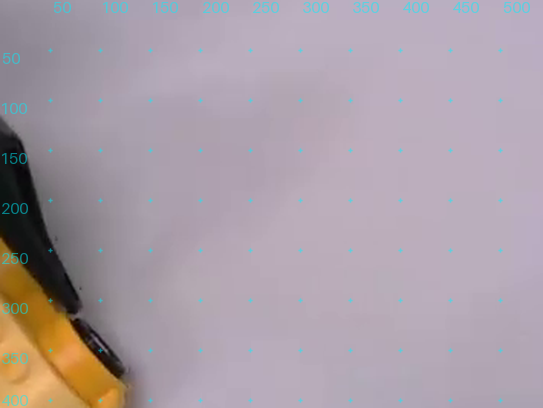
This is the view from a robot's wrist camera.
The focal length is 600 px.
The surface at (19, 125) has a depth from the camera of 28.9 cm.
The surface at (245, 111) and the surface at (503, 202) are 12.3 cm apart.
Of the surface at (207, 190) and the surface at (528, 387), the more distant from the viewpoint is the surface at (207, 190).
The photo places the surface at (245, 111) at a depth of 28.3 cm.
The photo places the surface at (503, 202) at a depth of 24.8 cm.
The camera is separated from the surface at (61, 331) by 20.3 cm.
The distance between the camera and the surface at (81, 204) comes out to 26.4 cm.
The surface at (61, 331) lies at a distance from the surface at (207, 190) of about 8.7 cm.
